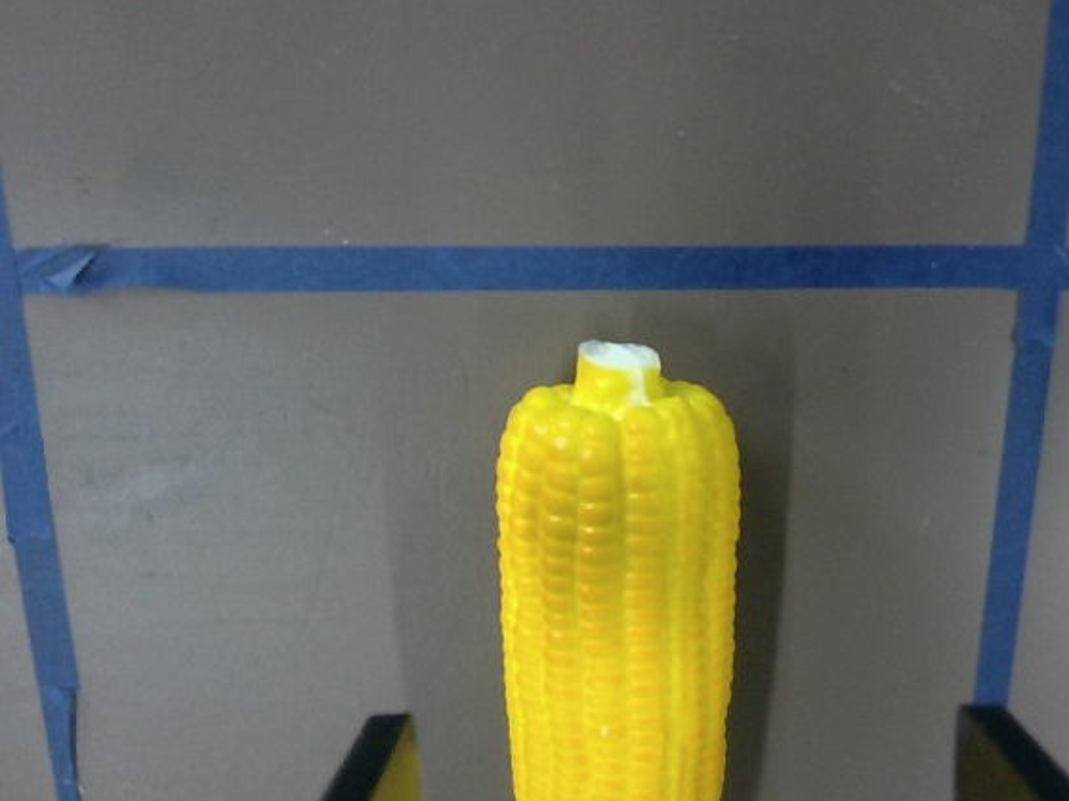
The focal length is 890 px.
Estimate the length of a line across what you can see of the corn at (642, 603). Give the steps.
Actual span ≈ 4.8 cm
Opposite edges: (503, 603), (732, 603)
Span in pixels = 732 − 503 = 229 px
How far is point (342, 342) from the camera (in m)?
0.200
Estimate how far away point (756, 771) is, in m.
0.236
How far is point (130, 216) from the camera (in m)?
0.190
